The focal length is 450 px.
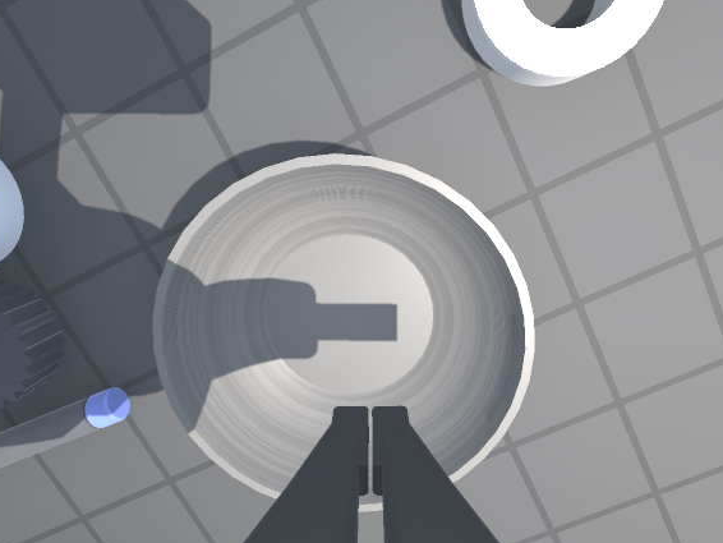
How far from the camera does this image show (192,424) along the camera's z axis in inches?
6.13

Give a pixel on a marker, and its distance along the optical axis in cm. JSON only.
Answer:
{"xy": [45, 432], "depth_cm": 18.5}

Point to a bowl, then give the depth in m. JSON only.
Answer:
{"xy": [340, 317], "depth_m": 0.177}

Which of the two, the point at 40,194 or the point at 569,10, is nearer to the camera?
the point at 569,10

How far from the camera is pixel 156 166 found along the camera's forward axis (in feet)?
0.558

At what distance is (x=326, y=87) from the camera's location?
0.160 metres

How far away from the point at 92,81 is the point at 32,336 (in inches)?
3.90

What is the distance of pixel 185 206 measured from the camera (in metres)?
0.173

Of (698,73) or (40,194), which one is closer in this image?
(698,73)

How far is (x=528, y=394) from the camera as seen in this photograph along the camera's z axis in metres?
0.185

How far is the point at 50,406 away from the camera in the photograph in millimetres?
198

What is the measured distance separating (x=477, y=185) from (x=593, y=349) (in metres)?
0.082

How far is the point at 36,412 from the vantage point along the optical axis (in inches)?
7.82

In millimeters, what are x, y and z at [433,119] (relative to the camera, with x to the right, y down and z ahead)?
(26, -55, 161)

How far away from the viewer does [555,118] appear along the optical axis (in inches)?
6.24

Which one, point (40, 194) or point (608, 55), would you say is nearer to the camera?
point (608, 55)

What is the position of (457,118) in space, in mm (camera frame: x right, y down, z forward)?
(35, -56, 160)

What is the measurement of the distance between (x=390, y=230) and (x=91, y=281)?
12.3 centimetres

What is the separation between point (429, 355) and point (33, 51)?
0.185m
